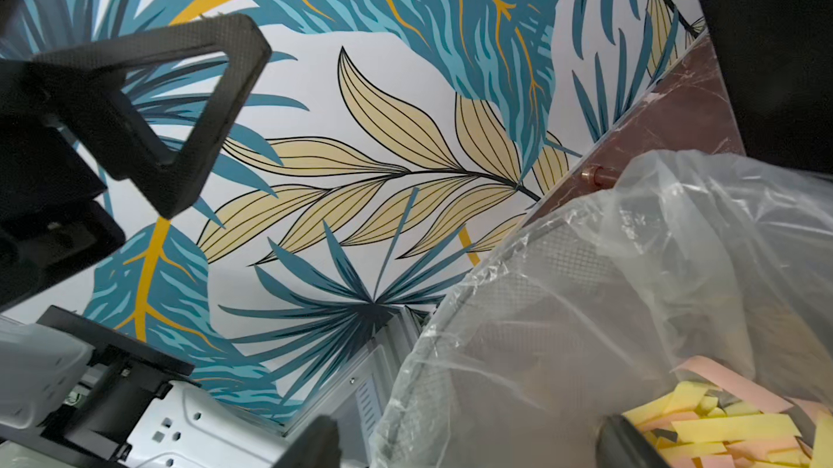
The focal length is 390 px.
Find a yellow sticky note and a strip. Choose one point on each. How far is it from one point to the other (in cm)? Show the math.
Yellow sticky note: pixel (765, 426), depth ≈ 26.0 cm
Strip: pixel (741, 387), depth ≈ 25.3 cm
Gap across the image ≈ 3.4 cm
Depth gap = 26.0 - 25.3 = 0.7 cm
Total distance = √(gap across the image² + depth gap²) = √(3.4² + 0.7²) = 3.5 cm
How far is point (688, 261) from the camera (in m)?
0.174
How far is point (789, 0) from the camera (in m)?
0.157
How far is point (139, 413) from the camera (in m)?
0.329
